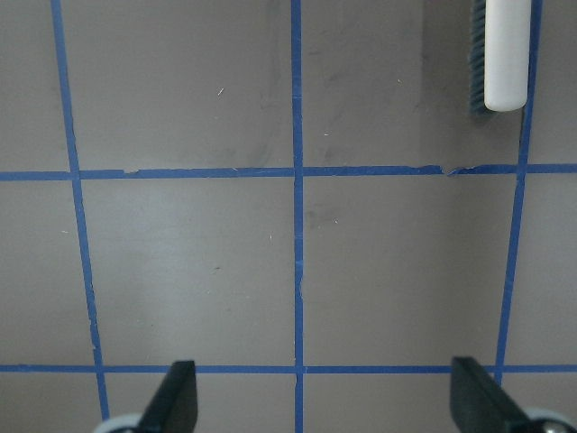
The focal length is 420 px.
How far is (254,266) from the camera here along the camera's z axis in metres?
0.48

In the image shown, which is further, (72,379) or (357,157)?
(72,379)

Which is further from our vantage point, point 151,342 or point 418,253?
point 151,342

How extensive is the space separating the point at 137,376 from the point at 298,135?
1.160 ft

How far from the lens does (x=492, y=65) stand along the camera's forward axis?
36.9 cm

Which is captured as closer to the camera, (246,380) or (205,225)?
(205,225)

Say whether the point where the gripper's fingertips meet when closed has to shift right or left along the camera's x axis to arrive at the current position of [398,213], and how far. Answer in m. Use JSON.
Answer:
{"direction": "right", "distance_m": 0.107}

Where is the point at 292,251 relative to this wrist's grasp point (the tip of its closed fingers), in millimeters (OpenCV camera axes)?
(-9, -20, 314)

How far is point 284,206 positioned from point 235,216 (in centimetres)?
5.6

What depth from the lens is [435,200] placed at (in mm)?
457

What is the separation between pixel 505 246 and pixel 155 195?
1.292ft

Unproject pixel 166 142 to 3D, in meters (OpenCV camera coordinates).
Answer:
(-0.133, -0.081, 0.451)

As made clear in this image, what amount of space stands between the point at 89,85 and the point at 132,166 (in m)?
0.09

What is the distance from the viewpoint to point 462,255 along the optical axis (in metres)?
0.47

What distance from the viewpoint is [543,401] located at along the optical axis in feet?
1.67

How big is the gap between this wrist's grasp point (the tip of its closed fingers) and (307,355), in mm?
361

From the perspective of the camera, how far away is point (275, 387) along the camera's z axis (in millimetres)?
516

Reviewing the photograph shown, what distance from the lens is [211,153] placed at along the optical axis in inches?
17.81

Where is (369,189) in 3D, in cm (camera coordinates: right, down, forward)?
(8.7, -3.1, 45.6)

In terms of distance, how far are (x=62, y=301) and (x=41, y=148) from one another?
180 millimetres

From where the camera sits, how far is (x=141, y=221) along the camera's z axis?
47.2 cm

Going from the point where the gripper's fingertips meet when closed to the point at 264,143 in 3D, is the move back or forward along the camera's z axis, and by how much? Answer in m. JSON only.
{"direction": "forward", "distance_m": 0.288}

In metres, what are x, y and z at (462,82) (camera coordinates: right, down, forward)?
(0.178, -0.139, 0.429)

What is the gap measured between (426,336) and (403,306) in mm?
49

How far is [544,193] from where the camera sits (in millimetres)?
452
